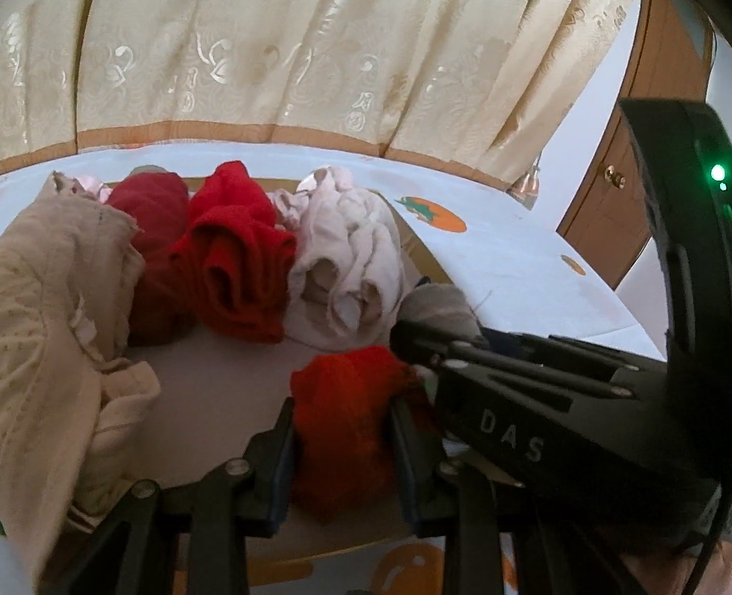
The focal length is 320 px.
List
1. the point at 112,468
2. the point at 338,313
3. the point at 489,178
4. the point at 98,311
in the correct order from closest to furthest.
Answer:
1. the point at 112,468
2. the point at 98,311
3. the point at 338,313
4. the point at 489,178

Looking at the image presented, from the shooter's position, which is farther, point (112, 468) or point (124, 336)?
point (124, 336)

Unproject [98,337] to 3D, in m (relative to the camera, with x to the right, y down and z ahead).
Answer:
(-0.094, 0.012, 0.082)

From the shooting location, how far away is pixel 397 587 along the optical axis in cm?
8.3

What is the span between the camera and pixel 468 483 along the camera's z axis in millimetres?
66

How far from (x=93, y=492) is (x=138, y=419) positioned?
0.027 m

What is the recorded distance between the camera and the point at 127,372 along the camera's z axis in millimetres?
77

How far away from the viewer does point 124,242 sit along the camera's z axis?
0.095 m

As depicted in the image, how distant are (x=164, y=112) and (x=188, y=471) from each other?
466 millimetres

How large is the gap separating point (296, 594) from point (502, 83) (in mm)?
653

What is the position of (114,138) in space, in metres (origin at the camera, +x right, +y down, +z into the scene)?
(-0.363, -0.250, 0.318)

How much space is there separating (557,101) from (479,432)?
69.2 cm

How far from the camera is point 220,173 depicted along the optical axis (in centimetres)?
18.1

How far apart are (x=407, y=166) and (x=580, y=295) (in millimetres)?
343

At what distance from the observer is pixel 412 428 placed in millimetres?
91

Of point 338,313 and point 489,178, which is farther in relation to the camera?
point 489,178

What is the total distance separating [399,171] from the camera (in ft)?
1.559

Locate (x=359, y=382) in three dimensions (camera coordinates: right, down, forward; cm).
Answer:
(-0.2, 2.8, 10.3)

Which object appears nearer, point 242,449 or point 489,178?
point 242,449

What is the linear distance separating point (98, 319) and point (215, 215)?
59 millimetres

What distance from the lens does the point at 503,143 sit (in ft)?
1.743

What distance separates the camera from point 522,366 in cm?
8.3

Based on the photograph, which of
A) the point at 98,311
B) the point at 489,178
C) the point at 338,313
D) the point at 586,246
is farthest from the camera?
the point at 586,246
